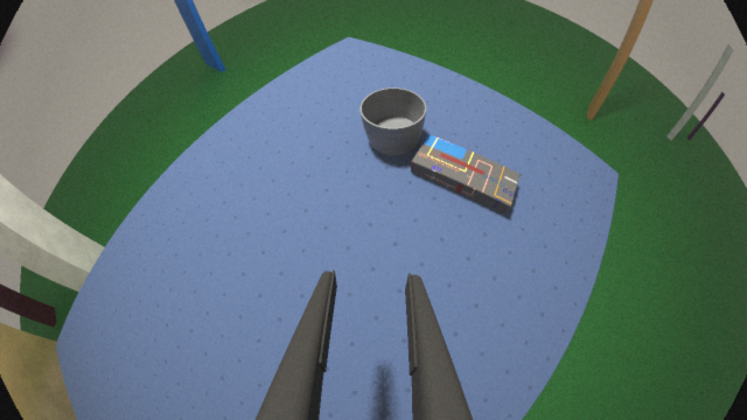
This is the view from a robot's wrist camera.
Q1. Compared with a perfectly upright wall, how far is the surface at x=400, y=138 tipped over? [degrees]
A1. Approximately 5 deg.

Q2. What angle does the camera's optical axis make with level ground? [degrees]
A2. Approximately 62 deg.

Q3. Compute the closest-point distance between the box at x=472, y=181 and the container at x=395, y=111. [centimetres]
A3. Approximately 0.7 cm.

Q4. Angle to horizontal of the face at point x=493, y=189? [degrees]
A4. Approximately 1 deg.

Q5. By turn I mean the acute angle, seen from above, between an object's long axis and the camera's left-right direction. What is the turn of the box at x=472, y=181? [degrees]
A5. Approximately 31 deg.

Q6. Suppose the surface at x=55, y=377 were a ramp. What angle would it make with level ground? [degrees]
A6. Approximately 89 deg.

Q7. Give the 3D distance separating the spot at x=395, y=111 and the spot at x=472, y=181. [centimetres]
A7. Approximately 12.8 cm.

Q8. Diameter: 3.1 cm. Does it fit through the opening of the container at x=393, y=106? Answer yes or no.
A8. Yes.

